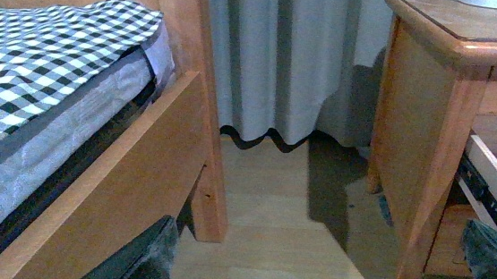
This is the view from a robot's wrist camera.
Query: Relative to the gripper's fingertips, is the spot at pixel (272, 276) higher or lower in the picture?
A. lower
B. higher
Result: A
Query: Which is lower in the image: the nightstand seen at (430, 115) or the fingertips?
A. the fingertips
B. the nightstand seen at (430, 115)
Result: A
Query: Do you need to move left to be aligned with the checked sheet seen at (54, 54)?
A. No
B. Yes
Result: B
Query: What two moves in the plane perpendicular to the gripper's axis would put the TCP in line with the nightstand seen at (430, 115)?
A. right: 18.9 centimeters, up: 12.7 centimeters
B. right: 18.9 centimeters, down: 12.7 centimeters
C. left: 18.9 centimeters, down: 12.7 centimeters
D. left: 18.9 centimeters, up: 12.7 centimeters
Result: B
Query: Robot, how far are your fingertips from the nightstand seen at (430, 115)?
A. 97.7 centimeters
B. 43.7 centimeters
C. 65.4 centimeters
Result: B
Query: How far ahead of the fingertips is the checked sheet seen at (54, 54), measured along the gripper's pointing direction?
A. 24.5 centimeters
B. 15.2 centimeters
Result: A
